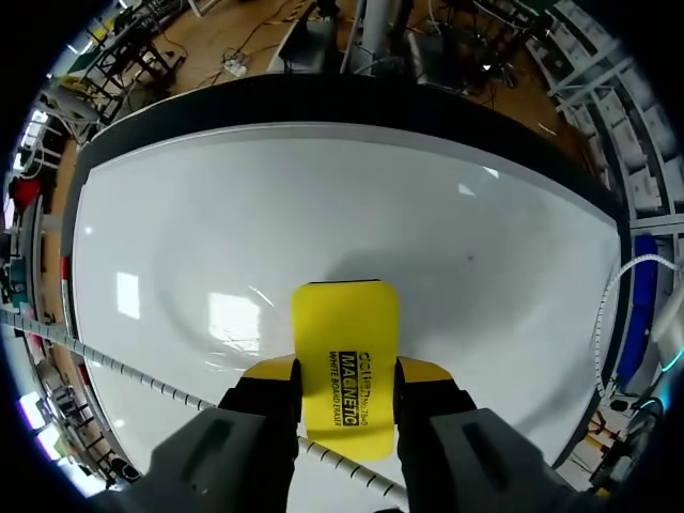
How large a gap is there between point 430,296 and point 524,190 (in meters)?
0.137

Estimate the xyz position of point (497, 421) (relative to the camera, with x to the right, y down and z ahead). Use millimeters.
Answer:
(45, 48, 43)

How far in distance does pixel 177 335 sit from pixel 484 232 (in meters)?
0.261

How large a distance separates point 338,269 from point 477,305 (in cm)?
10.9

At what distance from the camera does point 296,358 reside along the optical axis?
0.306ft

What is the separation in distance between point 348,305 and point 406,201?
9.0 cm

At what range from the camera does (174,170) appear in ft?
0.468

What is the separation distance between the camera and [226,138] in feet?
0.473

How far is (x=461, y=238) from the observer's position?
14.9 centimetres

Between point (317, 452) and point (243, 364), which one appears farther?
point (243, 364)

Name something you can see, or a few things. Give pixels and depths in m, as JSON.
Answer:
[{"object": "whiteboard", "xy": [215, 236], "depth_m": 0.144}, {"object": "eraser", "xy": [344, 354], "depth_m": 0.092}]

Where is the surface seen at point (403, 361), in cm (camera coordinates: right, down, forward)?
(2.5, 4.5, 9.2)

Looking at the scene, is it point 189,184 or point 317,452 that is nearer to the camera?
point 317,452

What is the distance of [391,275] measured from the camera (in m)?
0.147

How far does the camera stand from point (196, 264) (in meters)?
0.143

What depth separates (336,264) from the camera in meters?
0.146

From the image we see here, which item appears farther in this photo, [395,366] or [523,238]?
[523,238]

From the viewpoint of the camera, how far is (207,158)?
0.144 m
